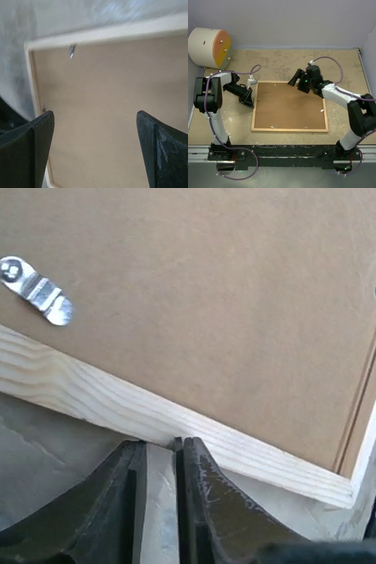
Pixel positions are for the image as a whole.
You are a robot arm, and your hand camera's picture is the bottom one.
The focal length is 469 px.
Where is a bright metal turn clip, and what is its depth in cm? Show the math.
Location: (35, 290)
Opposite edges: (0, 260), (71, 319)
Apparent span = sqrt((71 - 0)^2 + (319 - 260)^2) = 92 px
Actual span ≈ 2.4 cm
Depth = focal length * actual span / apparent span = 469 * 2.4 / 92 = 12.2 cm
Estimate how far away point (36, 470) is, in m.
0.137
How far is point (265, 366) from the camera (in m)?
0.197
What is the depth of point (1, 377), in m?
0.116
